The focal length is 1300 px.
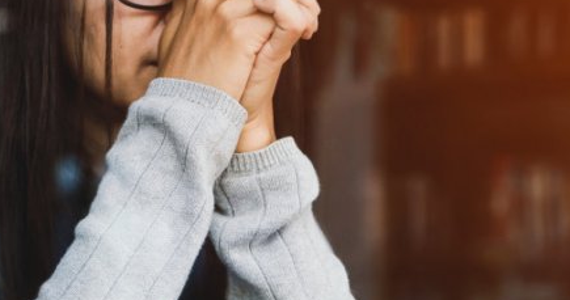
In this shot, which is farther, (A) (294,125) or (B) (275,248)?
(A) (294,125)

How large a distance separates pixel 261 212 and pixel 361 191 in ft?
7.13

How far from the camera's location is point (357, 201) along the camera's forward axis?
10.6 ft

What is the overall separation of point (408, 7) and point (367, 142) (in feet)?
1.14

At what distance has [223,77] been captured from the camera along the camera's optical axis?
101cm

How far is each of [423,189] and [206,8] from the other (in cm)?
224

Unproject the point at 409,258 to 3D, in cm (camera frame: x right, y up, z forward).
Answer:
(31, -27, 325)

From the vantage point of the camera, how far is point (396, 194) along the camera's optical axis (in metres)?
3.26

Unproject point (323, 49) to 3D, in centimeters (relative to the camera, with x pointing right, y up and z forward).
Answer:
(9, 23, 298)

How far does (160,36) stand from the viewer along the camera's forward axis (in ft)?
3.94

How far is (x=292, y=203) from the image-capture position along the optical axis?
1.10 metres

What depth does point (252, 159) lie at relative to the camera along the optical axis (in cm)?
108

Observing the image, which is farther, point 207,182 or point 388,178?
point 388,178

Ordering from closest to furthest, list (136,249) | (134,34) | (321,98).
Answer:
(136,249) < (134,34) < (321,98)

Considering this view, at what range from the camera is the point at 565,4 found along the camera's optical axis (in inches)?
122

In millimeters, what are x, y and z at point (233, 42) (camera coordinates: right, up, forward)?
(-40, 84, 1024)

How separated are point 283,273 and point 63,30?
1.18ft

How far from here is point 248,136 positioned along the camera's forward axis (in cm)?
109

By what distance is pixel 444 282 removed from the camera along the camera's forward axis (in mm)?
3219

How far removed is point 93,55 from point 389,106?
6.66 ft

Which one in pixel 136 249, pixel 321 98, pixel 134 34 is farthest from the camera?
pixel 321 98

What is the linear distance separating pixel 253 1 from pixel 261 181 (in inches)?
5.9

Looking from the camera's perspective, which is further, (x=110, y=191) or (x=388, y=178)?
(x=388, y=178)
